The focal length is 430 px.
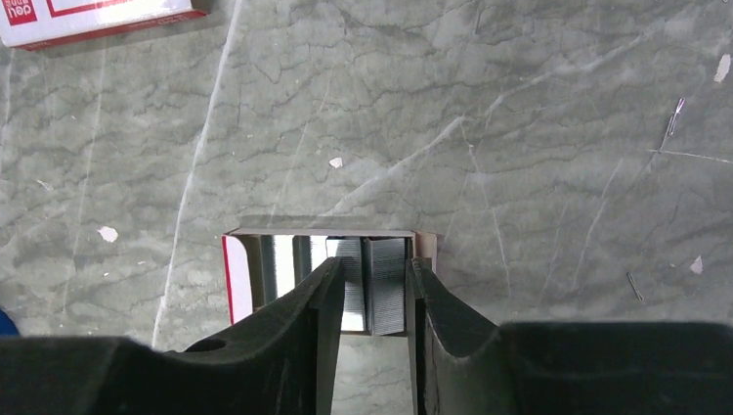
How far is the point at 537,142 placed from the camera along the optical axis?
0.141m

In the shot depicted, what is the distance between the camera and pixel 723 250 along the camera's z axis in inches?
5.53

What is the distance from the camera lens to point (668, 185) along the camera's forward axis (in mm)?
138

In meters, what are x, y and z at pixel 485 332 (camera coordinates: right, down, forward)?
(0.023, 0.024, 0.079)

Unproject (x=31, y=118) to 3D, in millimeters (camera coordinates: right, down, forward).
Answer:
(-126, -33, 166)

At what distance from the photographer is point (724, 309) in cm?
14.5

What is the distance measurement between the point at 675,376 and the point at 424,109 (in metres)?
0.123

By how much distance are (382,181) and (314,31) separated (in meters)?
0.055

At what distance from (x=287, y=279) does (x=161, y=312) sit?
6.1 centimetres

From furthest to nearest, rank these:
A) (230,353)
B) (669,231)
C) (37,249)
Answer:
(37,249) → (669,231) → (230,353)

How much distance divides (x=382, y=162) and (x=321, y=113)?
2.7 centimetres

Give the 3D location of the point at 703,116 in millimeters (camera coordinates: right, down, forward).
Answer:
(110, -30, 132)

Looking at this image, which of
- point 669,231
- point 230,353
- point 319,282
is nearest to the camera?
point 230,353

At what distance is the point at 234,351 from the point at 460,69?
0.111 meters

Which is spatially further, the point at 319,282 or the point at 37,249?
the point at 37,249

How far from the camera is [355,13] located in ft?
0.459

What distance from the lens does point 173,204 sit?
0.166 meters

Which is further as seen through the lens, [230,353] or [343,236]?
[343,236]

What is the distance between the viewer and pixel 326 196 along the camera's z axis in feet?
0.514

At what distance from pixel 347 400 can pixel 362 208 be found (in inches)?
3.30

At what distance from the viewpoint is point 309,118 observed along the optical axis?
15.1cm

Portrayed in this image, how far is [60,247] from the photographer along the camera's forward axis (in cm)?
17.8

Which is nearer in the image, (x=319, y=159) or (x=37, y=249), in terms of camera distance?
(x=319, y=159)
